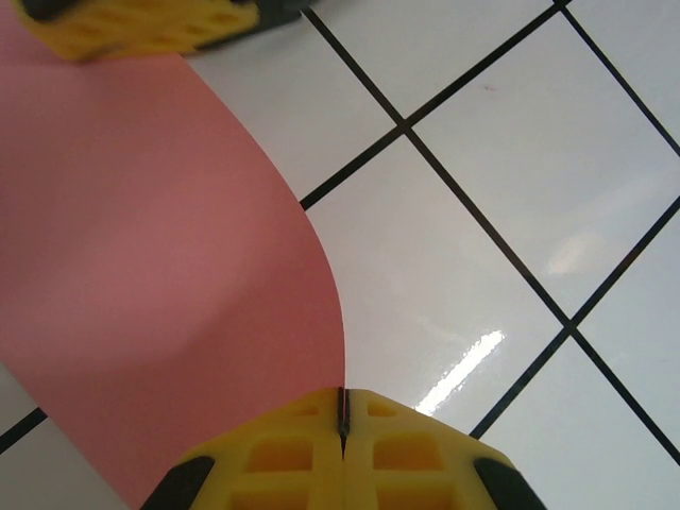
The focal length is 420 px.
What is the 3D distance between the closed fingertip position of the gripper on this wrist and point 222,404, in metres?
0.05

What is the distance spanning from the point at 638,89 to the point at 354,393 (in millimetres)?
196

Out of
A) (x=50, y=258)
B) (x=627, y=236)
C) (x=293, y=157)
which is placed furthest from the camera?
(x=627, y=236)

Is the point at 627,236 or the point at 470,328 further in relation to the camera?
the point at 627,236

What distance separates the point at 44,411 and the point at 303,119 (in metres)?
0.12

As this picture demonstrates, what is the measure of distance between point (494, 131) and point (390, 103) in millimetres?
44

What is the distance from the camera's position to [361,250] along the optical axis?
0.15m

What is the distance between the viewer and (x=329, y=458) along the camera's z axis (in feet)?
0.21

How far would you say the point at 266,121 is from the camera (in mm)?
148

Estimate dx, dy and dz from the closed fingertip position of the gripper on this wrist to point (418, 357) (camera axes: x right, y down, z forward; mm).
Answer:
(27, 1, 53)

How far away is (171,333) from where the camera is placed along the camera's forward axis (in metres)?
0.13

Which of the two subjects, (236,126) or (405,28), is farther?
(405,28)

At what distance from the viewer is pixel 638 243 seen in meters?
0.17

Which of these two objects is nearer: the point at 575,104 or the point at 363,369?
the point at 363,369

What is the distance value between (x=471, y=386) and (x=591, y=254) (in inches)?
2.96

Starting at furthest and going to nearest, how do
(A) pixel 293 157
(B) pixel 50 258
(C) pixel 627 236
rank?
1. (C) pixel 627 236
2. (A) pixel 293 157
3. (B) pixel 50 258

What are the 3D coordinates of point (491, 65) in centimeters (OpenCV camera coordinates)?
(6.3, -7.9, 17.2)

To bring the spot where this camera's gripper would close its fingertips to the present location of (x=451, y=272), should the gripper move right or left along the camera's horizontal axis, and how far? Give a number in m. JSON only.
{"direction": "right", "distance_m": 0.040}

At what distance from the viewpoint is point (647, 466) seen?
16.0 centimetres

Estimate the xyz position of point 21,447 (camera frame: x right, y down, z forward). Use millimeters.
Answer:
(-90, 54, 118)

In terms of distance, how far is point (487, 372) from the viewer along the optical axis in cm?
15.2

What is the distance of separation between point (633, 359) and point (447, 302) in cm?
8.3

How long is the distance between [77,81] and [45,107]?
0.01 meters

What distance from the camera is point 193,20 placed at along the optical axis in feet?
0.35

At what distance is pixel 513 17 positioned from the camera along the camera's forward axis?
179 mm

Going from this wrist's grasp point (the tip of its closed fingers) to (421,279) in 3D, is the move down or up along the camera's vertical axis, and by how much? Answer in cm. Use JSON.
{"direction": "up", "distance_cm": 2.6}

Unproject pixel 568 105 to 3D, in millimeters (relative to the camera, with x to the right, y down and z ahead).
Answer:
(99, -65, 178)
